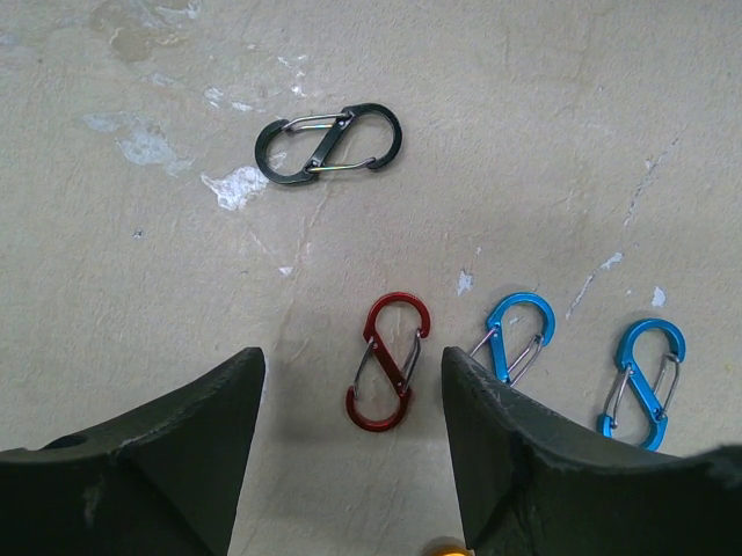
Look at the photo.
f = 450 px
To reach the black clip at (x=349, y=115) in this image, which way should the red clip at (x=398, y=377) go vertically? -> up
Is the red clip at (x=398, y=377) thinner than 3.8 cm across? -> Yes
